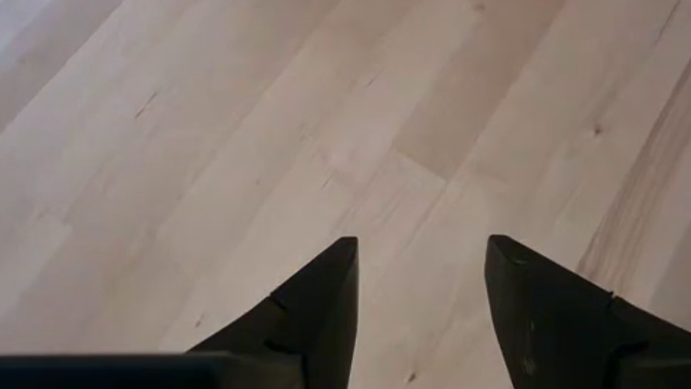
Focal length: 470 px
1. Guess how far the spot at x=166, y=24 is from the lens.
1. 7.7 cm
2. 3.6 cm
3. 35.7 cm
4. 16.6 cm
3
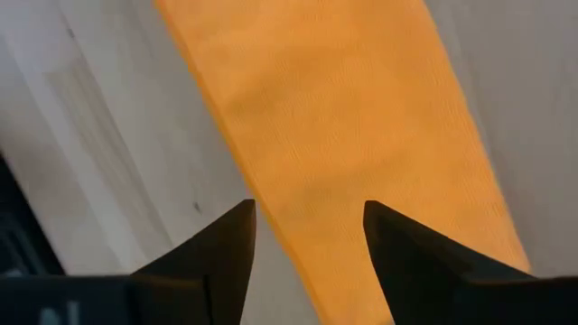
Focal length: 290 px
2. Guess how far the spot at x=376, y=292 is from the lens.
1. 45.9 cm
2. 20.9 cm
2
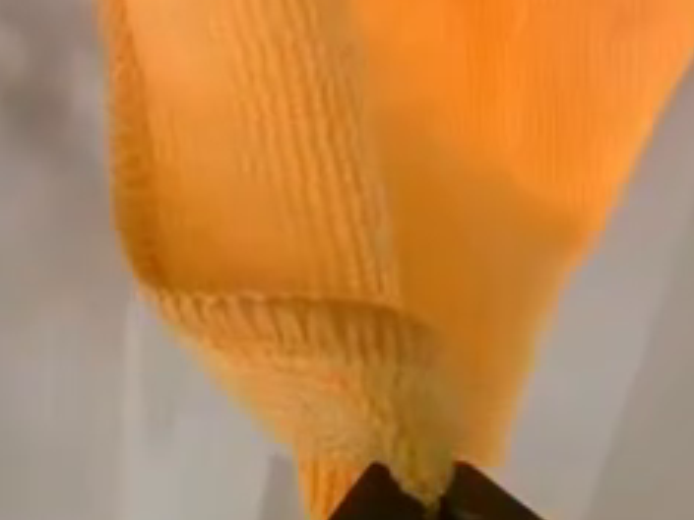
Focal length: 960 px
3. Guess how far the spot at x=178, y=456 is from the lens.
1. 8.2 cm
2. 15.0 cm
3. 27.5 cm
3
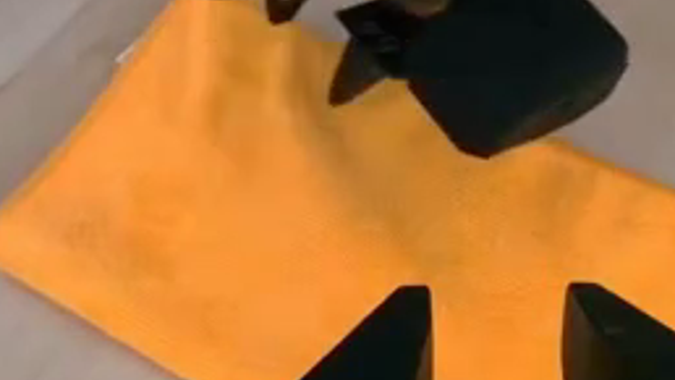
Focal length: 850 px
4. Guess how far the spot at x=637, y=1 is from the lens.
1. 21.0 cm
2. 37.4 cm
2
